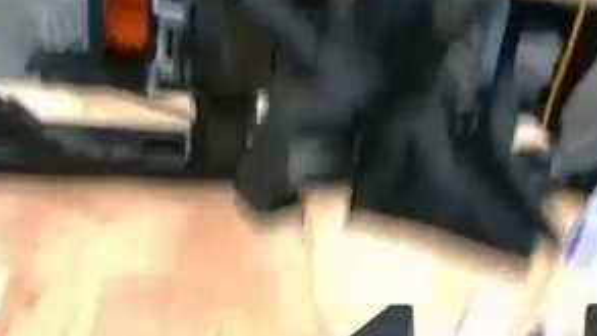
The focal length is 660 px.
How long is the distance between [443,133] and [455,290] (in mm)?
258

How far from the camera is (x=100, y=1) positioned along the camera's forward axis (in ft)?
8.91

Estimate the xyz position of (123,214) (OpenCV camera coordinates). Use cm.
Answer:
(-13.4, 3.8, 55.6)

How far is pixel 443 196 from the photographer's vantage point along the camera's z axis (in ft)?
0.89

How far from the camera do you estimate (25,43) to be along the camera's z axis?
2.97 metres

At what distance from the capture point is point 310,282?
49.5 centimetres

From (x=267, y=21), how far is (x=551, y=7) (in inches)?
95.41

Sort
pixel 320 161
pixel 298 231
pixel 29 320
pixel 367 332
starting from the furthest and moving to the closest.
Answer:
1. pixel 298 231
2. pixel 29 320
3. pixel 320 161
4. pixel 367 332

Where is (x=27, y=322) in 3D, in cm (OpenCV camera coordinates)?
(-16.4, 9.7, 44.2)

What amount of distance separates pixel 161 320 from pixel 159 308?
0.040 ft

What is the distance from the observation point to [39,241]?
51.8 cm

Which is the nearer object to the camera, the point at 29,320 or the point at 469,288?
the point at 29,320

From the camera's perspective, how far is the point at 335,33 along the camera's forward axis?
0.30 meters

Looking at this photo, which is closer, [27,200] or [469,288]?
[469,288]

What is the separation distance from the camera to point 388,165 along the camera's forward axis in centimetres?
27.4

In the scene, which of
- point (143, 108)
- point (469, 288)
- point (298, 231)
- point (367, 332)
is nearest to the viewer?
point (367, 332)

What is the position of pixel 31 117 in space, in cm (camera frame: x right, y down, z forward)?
(-21.3, -4.0, 59.8)

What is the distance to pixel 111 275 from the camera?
48.7 centimetres

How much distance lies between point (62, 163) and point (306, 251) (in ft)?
0.73

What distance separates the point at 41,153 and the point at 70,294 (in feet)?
0.57

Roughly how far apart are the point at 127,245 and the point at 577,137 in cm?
264.0

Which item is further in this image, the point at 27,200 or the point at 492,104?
the point at 27,200

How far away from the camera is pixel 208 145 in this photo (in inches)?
23.63
